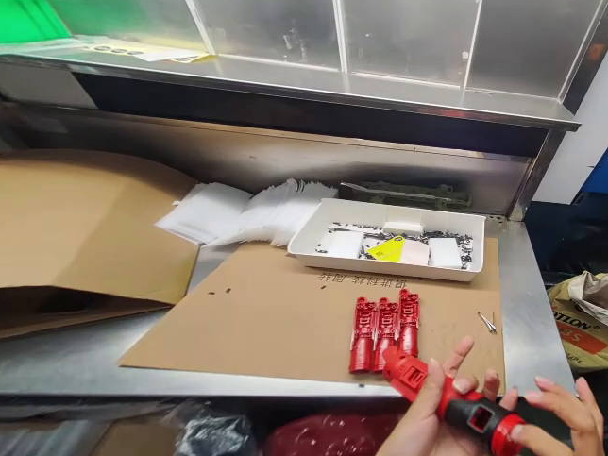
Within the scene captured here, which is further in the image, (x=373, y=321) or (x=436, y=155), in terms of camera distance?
(x=436, y=155)

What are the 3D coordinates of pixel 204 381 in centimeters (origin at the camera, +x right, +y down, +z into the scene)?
(-12.5, 29.2, 58.1)

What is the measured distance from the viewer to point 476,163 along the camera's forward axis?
0.647 m

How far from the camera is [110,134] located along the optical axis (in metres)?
1.006

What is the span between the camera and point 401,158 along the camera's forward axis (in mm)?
711

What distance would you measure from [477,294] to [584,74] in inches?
22.95

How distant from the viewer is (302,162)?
83.4 cm

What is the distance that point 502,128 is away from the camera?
0.777m

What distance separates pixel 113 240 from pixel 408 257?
51.6 cm

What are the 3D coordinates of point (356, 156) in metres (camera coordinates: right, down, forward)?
(0.109, -0.223, 0.763)

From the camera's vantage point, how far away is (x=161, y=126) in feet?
3.095

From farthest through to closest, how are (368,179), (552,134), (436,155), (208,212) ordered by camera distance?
(208,212), (368,179), (436,155), (552,134)

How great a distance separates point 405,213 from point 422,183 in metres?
0.116

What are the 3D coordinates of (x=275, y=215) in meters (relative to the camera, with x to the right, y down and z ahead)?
(-0.056, -0.039, 0.796)

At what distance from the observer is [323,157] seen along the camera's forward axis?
2.642 ft

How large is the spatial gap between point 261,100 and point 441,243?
93.8 centimetres

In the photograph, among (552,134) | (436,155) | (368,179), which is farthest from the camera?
(368,179)

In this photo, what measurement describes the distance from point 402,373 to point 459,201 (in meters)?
0.554

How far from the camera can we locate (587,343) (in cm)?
74.5

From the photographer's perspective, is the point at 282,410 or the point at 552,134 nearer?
the point at 552,134

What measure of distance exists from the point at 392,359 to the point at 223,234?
0.585 metres

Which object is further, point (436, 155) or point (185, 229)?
point (185, 229)

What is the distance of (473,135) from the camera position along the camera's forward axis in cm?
87.0
